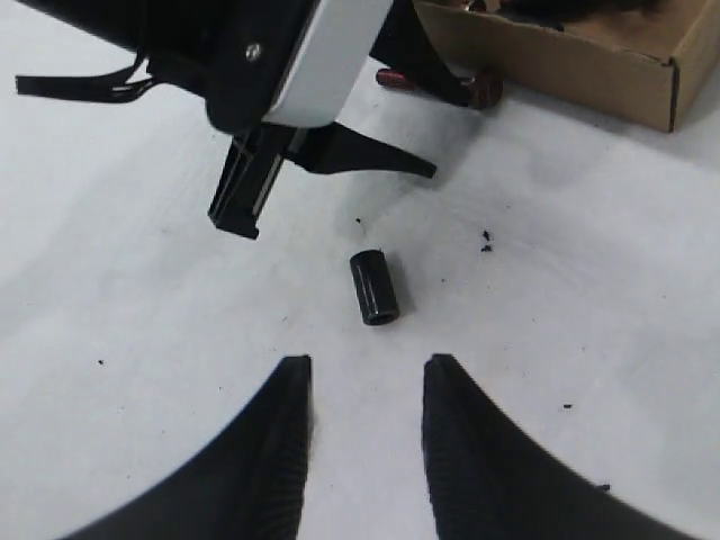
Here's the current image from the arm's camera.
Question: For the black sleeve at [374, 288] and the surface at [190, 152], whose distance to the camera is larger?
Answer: The surface at [190, 152], by depth.

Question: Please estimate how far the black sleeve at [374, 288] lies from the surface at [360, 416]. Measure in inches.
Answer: Roughly 2.4 inches in a straight line.

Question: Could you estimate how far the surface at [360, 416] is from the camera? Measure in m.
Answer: It's 0.258 metres away.

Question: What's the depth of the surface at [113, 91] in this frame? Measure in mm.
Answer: It's about 219 millimetres away.

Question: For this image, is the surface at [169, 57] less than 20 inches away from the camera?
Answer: Yes

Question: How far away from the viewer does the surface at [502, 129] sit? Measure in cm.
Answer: It's 27.6 centimetres away.

